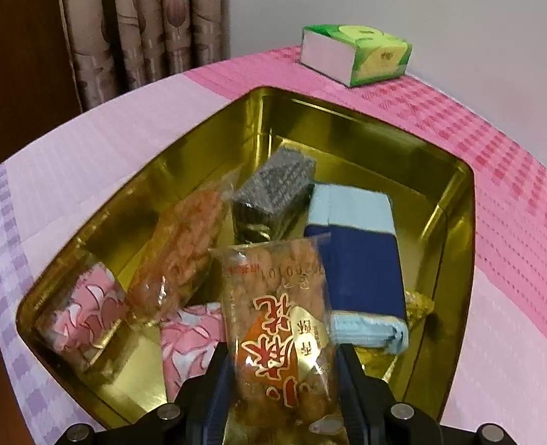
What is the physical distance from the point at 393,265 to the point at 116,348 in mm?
153

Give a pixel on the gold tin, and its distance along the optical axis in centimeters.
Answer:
(459, 252), 15.2 centimeters

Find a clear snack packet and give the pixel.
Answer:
(281,334)

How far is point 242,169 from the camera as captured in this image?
24.1cm

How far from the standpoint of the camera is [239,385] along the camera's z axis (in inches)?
3.89

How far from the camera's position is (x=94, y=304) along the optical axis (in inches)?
5.00

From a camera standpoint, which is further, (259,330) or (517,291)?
(517,291)

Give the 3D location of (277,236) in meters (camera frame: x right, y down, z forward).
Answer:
(0.002, 0.008, 0.176)

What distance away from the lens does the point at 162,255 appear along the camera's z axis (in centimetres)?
14.9

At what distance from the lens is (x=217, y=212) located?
16.0 cm

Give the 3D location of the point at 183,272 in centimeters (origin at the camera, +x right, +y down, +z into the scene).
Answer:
(-4.2, 2.3, 14.1)

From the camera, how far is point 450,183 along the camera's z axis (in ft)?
0.675

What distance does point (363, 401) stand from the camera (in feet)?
0.248

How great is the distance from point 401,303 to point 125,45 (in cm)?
77.8

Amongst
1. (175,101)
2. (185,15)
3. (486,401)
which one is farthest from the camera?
(185,15)

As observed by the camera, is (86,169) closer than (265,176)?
No

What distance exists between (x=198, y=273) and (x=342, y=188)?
11.1 centimetres

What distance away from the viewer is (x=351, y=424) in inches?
2.98

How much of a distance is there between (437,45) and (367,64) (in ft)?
0.504
